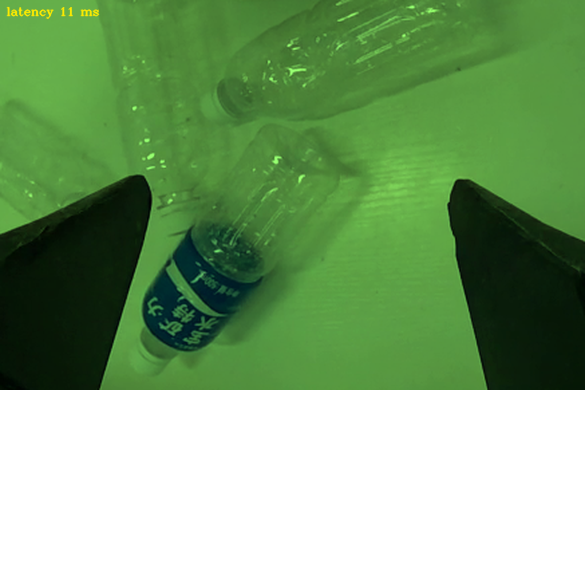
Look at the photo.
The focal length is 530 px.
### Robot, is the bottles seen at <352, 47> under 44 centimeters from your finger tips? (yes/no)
Yes

